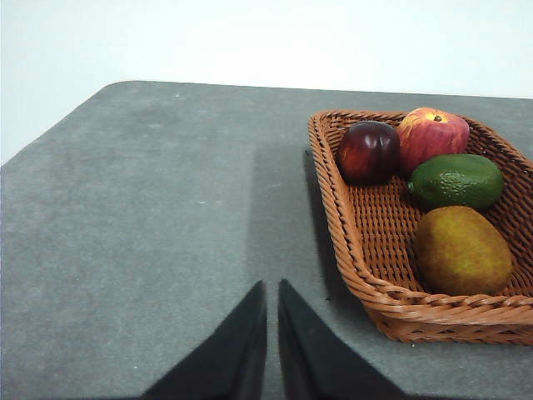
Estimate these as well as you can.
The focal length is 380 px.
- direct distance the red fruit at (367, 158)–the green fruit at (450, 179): 8 centimeters.
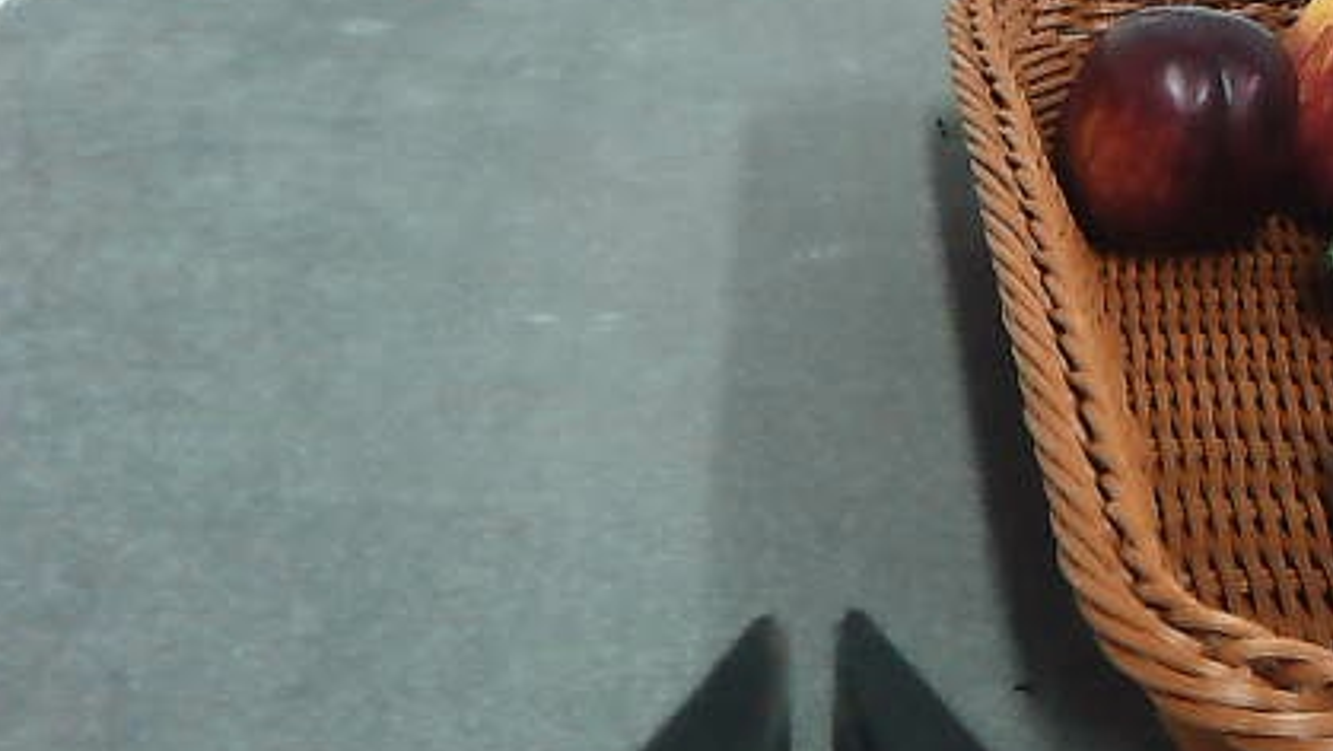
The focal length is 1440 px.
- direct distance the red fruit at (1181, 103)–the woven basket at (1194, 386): 7 centimeters.
